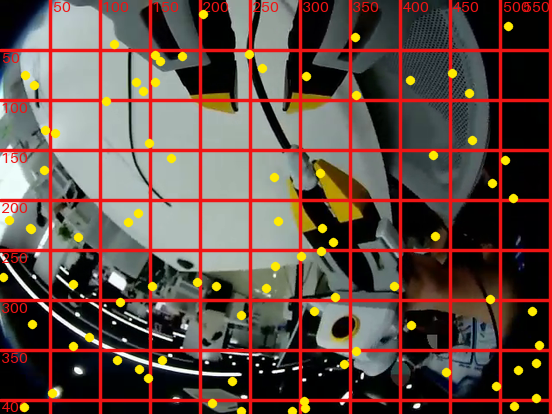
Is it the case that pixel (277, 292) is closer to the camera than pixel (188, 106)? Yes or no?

no

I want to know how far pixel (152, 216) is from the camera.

about 0.593 m

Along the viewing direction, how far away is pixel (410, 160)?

about 0.241 m

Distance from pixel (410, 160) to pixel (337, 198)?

about 0.251 m

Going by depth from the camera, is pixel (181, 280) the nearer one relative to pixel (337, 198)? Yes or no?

no

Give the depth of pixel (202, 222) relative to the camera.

about 0.545 m

